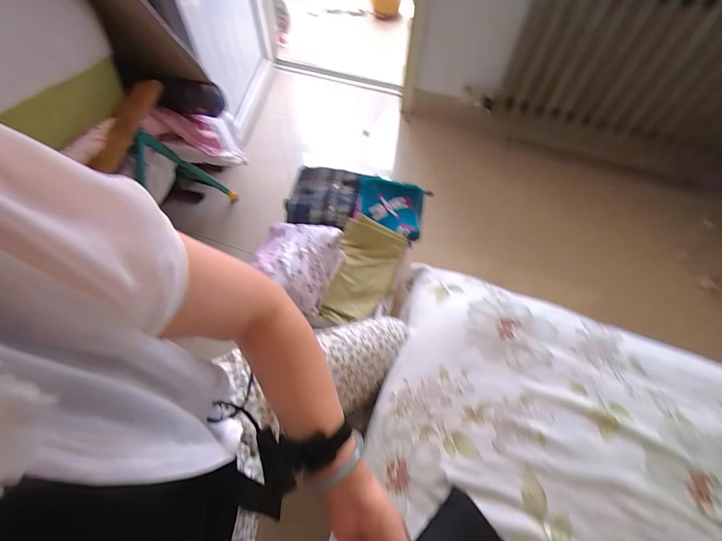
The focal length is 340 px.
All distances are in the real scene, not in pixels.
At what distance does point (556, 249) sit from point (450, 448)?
1.426m

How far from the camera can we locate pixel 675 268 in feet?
4.128

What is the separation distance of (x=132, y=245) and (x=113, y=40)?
965 millimetres

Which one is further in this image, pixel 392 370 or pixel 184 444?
pixel 392 370

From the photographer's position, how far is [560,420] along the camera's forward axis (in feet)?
1.637

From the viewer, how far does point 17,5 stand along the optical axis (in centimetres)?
66.8

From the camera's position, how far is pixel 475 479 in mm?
459

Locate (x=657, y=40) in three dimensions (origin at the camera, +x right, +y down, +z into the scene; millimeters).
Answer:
(943, -731, 1065)

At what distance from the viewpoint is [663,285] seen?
50.38 inches

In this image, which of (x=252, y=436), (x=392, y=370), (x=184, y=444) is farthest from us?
(x=392, y=370)

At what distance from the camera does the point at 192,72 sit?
34.60 inches

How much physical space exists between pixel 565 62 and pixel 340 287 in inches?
47.45

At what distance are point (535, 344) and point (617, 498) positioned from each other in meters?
0.221

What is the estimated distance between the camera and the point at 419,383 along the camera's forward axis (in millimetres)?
525

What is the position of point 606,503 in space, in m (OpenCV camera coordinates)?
(0.331, 0.315, 0.453)

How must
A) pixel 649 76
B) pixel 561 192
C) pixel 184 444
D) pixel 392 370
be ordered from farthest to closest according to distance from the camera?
pixel 561 192
pixel 649 76
pixel 392 370
pixel 184 444

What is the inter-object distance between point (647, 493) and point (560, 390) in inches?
6.17

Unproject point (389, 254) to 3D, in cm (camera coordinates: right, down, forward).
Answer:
(7.4, -4.1, 86.7)

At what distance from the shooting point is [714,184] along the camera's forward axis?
1221mm

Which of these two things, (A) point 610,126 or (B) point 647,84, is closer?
(B) point 647,84

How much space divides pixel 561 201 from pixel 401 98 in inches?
34.97

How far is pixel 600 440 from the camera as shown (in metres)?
0.488
